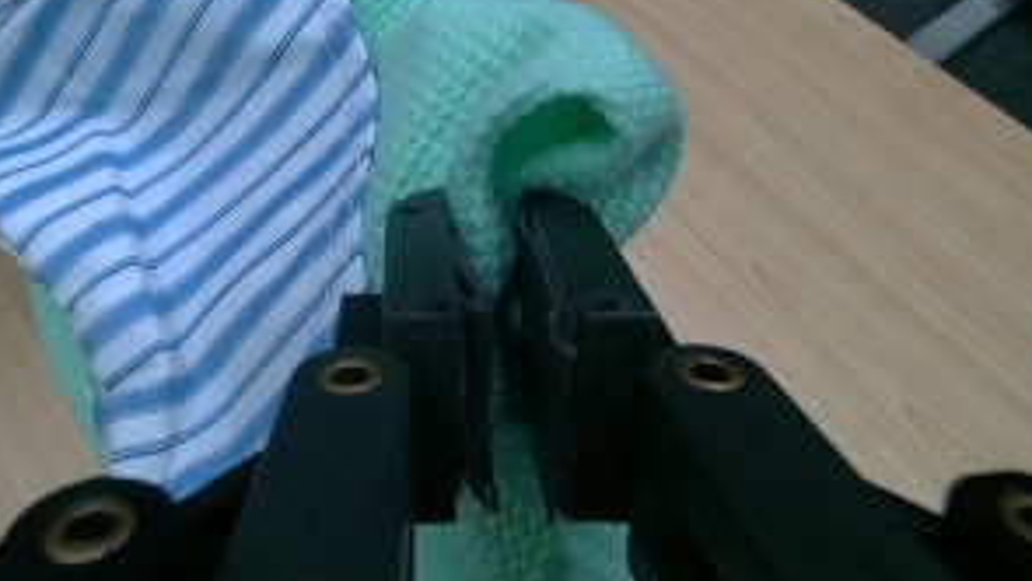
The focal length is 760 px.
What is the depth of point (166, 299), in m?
0.125
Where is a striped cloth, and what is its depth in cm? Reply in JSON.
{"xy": [138, 113], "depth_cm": 14.1}
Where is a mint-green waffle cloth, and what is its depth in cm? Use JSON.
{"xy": [529, 103], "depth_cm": 9.6}
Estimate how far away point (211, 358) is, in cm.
11.8
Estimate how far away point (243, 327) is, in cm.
12.1
